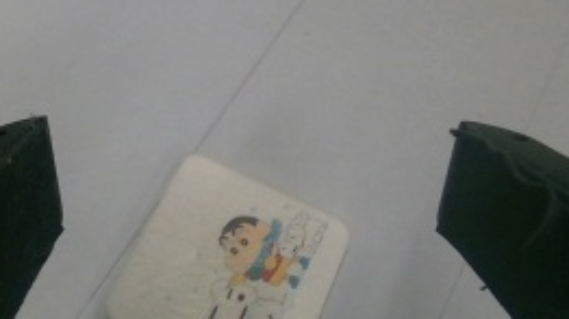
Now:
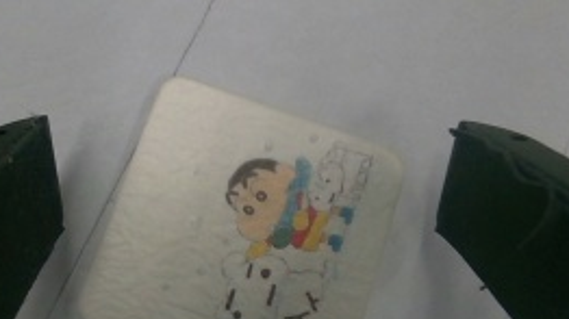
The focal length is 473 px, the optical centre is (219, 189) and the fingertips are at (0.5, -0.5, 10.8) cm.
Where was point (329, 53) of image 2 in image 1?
[306, 149]
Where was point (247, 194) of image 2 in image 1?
[234, 240]
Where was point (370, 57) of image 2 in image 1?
[335, 155]
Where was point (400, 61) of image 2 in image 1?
[357, 160]
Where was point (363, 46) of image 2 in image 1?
[331, 147]
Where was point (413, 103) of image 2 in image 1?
[364, 190]
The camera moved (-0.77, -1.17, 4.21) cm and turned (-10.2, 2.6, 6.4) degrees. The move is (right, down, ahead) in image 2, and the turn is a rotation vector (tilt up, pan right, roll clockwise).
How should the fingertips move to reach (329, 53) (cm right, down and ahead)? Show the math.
Same point in image 1: (306, 149)
Lens distortion: small
With the camera's turn undone = (306, 149) rotated by (10.2, -2.6, -6.4) degrees = (277, 54)
Shift in x = 277 - 329 = -52 px
Pixels from centre = 277 - 219 = 58 px
Depth = (focal length * move right - pixels from centre * move ahead) / shift = (473 * (-0.77) - 58 * 4.21) / (-52) = (-364.21 - 244.18) / (-52) = -608.39 / (-52) = 11.7 cm
Right of the camera = (x - centre x) * depth / focal length = (329 - 219) * 11.7 / 473 = 2.7 cm
Down from the camera = (y - centre y) * depth / focal length = (53 - 189) * 11.7 / 473 = -3.4 cm
From the fingertips = (right, down, depth) - fingertips = (2.7, -3.4, 11.7) - (0.5, -0.5, 10.8) = (2.2, -2.9, 0.9) cm
Between the fingers? no
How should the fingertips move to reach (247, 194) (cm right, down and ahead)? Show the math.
Same point in image 1: (234, 240)
Lens distortion: small
With the camera's turn undone = (234, 240) rotated by (10.2, -2.6, -6.4) degrees = (213, 155)
Shift in y = 155 - 194 = -39 px
Pixels from centre = 155 - 189 = -34 px
Depth = (focal length * move down - pixels from centre * move ahead) / shift = (473 * (-1.17) - (-34) * 4.21) / (-39) = (-553.41 - (-143.14)) / (-39) = -410.27 / (-39) = 10.5 cm
Right of the camera = (x - centre x) * depth / focal length = (247 - 219) * 10.5 / 473 = 0.6 cm
Down from the camera = (y - centre y) * depth / focal length = (194 - 189) * 10.5 / 473 = 0.1 cm
From the fingertips = (right, down, depth) - fingertips = (0.6, 0.1, 10.5) - (0.5, -0.5, 10.8) = (0.1, 0.6, -0.3) cm
Between the fingers? yes
